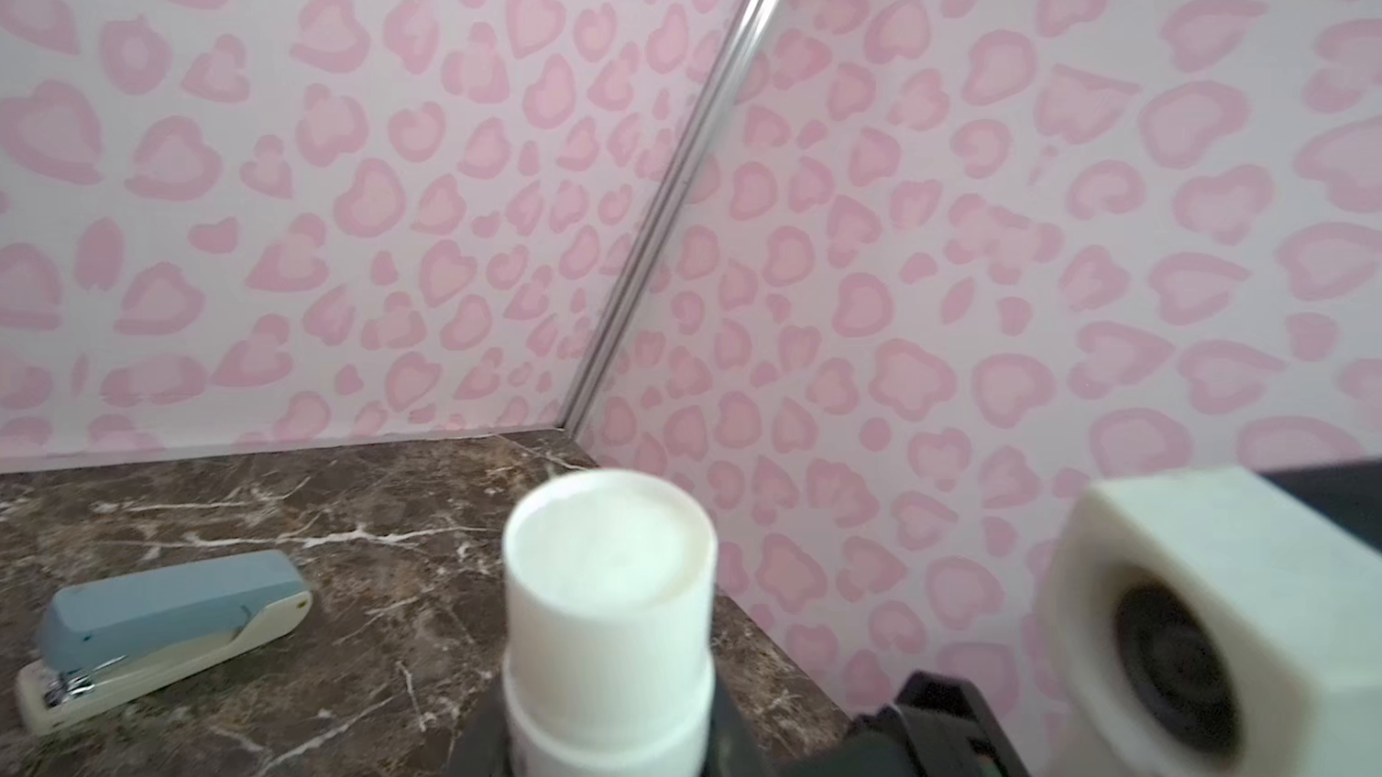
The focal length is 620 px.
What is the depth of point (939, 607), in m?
0.659
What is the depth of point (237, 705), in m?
0.390
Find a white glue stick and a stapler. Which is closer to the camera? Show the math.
White glue stick: pixel (610, 540), depth ≈ 6.8 cm
Stapler: pixel (134, 631), depth ≈ 34.5 cm
Compare the depths: 6.8 < 34.5
Answer: white glue stick
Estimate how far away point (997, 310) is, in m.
0.639
